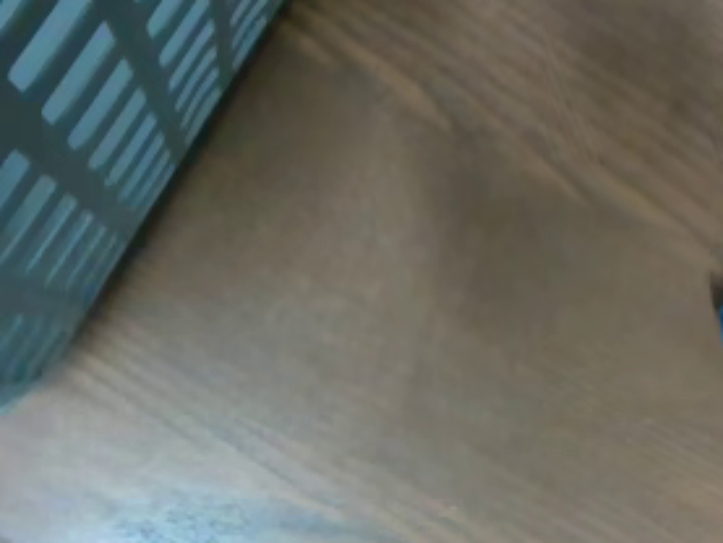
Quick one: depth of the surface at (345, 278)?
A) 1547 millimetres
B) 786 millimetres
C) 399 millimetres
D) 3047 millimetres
C
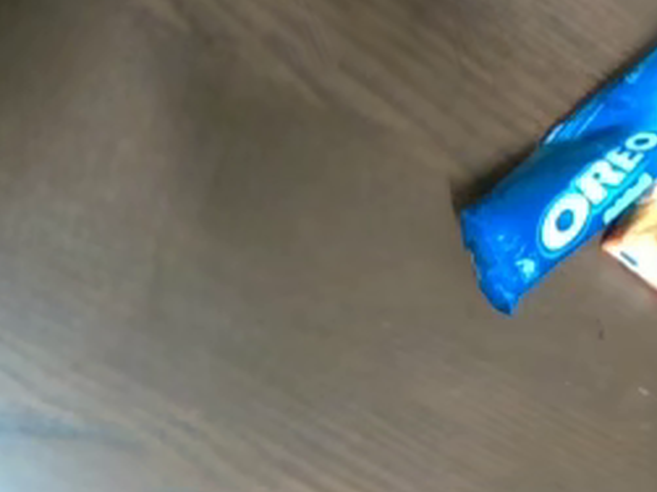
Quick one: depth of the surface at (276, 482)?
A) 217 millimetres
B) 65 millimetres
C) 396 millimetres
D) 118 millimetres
C
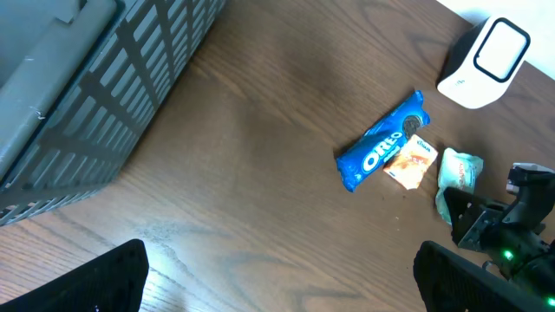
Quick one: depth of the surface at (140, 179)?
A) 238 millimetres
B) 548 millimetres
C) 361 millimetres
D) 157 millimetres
C
